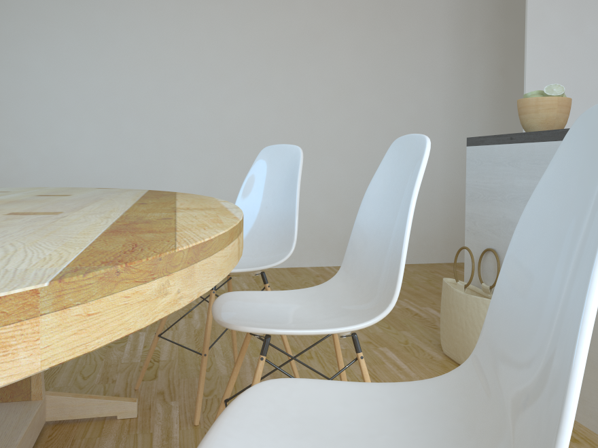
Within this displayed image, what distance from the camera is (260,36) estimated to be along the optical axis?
15.1ft

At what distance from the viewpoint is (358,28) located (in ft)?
15.6

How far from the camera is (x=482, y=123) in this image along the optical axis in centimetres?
505

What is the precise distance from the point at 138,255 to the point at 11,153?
4225mm

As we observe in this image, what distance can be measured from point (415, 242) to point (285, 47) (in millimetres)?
1923

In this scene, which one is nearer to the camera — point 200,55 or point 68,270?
point 68,270

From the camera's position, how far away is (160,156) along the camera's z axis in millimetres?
4557

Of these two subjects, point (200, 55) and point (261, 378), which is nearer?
point (261, 378)

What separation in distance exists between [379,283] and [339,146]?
344 cm

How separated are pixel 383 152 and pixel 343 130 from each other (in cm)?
38

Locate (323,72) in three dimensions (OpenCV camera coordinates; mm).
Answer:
(192, -1207, 4736)

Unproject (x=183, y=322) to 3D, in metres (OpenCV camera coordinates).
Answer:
(-0.60, 0.51, 3.18)

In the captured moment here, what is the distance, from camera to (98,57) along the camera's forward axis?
440cm

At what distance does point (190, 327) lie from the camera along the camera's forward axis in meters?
3.07

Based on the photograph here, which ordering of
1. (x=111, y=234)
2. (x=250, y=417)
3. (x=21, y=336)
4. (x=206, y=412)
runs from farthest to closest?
1. (x=206, y=412)
2. (x=250, y=417)
3. (x=111, y=234)
4. (x=21, y=336)

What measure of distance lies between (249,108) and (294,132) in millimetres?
396

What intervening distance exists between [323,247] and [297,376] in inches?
106

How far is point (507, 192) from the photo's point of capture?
2.32 m

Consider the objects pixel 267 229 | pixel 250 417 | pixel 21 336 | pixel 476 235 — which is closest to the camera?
pixel 21 336

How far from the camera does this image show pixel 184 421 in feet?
6.47

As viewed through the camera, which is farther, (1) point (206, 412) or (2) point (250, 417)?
(1) point (206, 412)

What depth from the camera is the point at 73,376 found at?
7.80 feet

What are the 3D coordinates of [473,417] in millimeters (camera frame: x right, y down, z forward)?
(242, 267, 843)
